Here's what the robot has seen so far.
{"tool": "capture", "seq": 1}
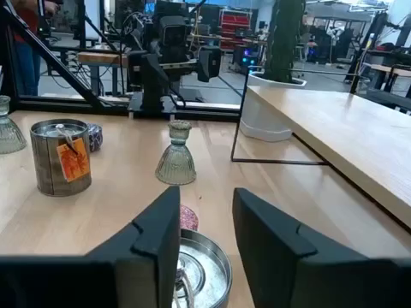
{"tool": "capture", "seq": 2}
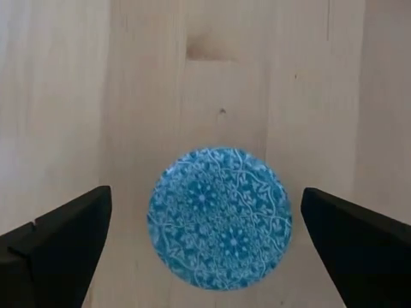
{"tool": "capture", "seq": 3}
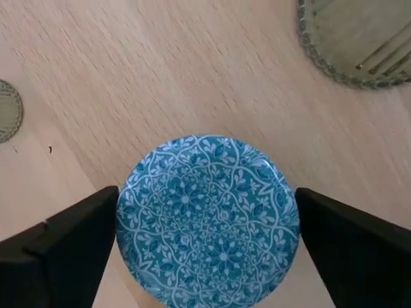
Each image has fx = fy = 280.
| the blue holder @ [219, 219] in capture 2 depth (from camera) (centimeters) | 11.7 |
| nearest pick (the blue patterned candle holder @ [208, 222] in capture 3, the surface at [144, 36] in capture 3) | blue patterned candle holder @ [208, 222] in capture 3 |
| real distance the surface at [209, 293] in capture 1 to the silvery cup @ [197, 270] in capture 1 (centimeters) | 1.8 |
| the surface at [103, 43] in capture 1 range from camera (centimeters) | 219.0 |
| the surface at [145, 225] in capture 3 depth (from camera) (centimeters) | 8.4 |
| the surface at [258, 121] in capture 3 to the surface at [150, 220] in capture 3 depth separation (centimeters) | 4.7 |
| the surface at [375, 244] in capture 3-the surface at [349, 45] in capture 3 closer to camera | surface at [375, 244] in capture 3 |
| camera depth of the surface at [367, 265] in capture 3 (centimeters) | 7.4 |
